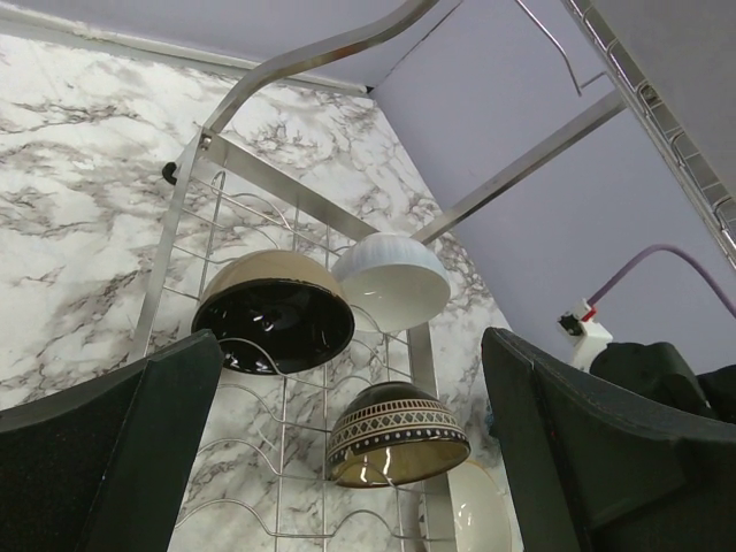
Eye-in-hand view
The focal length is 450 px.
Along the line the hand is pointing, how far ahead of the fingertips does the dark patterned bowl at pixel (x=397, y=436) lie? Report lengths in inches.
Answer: 1.3 inches
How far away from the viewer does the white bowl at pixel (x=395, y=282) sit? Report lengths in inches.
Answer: 15.9 inches
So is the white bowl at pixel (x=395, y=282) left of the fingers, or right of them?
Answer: right
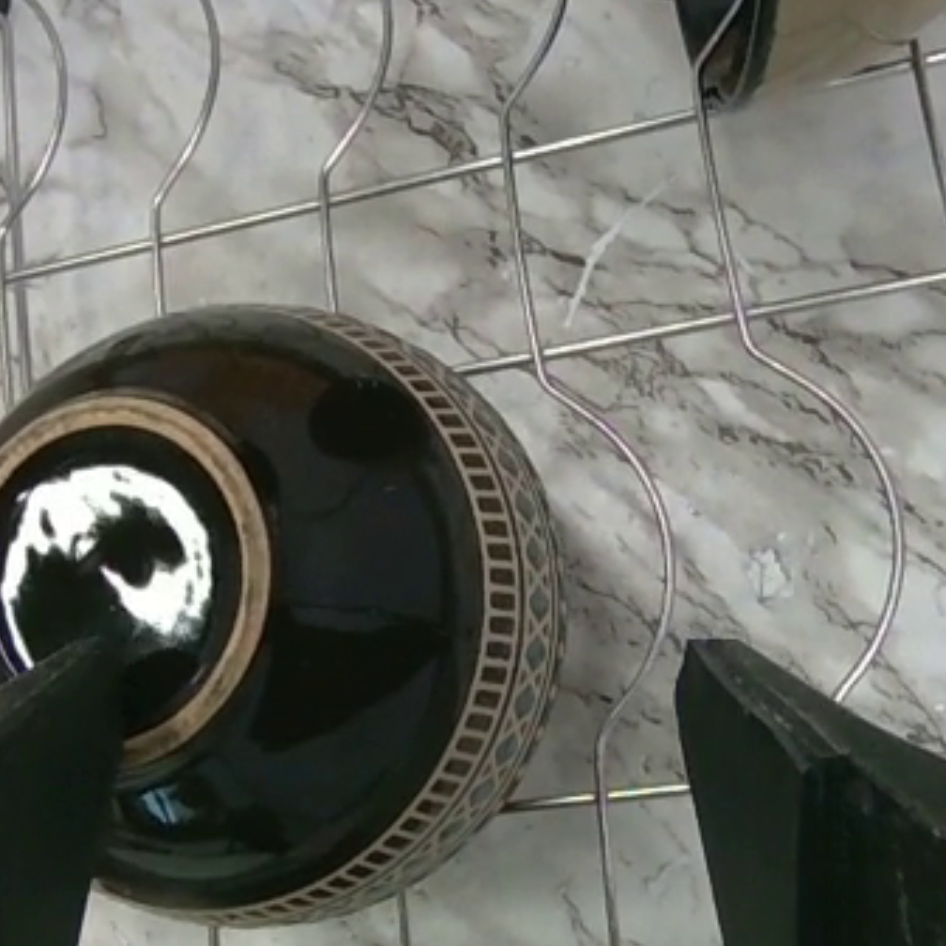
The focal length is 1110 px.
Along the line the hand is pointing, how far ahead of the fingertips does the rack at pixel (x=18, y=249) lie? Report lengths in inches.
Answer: 6.6 inches
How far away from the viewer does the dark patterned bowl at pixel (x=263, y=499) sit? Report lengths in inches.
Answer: 6.2 inches
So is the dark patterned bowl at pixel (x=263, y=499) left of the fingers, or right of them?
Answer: left
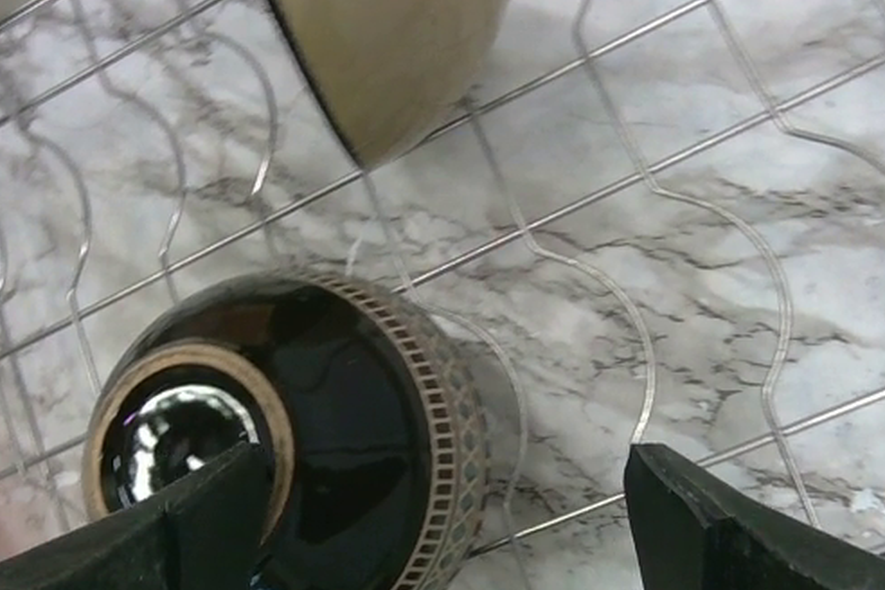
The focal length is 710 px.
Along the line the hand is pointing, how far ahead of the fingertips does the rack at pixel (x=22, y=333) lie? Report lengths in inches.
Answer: 5.0 inches
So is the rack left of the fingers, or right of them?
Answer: left
